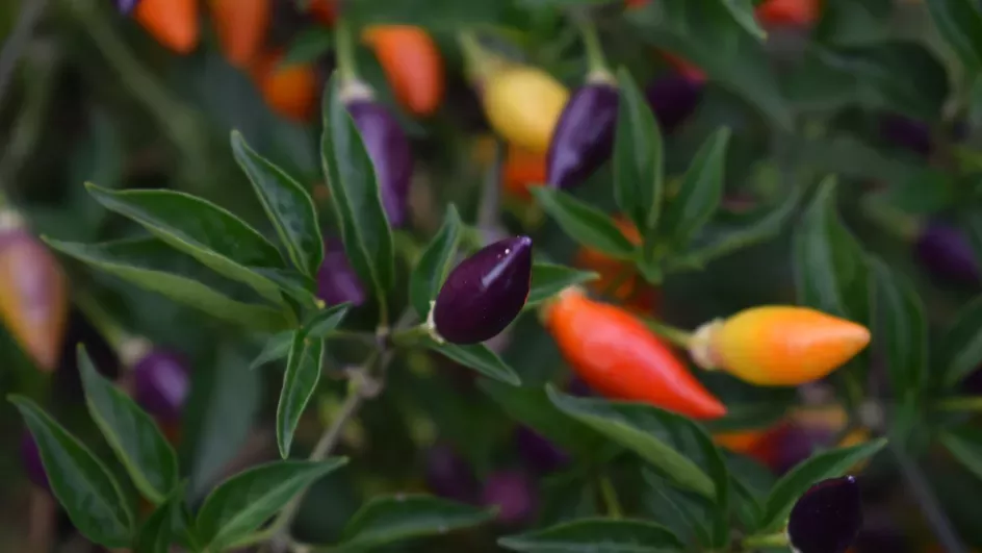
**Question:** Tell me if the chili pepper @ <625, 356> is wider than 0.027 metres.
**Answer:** No

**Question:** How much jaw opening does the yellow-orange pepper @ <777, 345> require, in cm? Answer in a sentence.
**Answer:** To fit around the yellow-orange pepper @ <777, 345>, the fingers should spread 1.1 centimetres.

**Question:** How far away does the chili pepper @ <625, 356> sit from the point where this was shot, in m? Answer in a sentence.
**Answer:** From the viewpoint of this photo, the chili pepper @ <625, 356> is 0.224 metres away.

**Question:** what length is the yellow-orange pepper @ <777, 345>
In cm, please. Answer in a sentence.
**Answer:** The object referred to as the yellow-orange pepper @ <777, 345> is roughly 2.5 centimetres long.

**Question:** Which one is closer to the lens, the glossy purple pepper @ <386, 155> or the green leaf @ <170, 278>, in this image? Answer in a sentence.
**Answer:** The nearer to the camera, of the glossy purple pepper @ <386, 155> and the green leaf @ <170, 278>, is the green leaf.

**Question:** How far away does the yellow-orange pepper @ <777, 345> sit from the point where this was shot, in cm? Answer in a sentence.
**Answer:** The yellow-orange pepper @ <777, 345> is at a depth of 21.5 centimetres.

